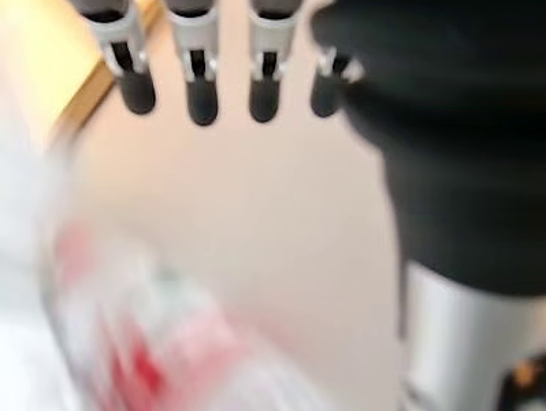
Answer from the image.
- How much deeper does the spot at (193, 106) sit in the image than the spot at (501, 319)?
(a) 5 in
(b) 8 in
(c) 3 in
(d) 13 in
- a
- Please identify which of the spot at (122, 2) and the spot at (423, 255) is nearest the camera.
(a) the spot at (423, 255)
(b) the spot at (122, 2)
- a
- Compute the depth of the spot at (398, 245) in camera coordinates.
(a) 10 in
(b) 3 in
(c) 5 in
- b
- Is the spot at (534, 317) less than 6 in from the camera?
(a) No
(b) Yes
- b
